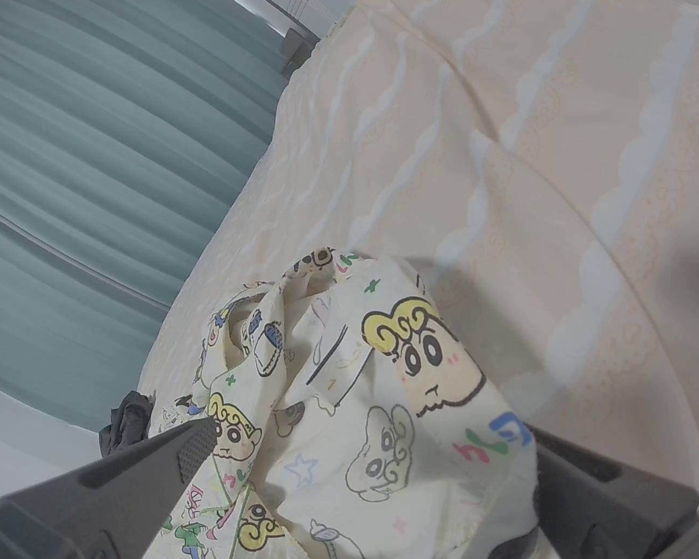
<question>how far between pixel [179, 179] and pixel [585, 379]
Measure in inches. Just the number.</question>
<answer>66.9</answer>
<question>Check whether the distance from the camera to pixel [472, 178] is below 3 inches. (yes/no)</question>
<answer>No</answer>
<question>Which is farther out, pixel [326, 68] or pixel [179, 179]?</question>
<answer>pixel [179, 179]</answer>
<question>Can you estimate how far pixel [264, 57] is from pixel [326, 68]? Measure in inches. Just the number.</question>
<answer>54.0</answer>
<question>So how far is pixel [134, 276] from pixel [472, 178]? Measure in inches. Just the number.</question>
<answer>73.8</answer>
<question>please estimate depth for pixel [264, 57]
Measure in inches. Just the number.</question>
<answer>48.3</answer>
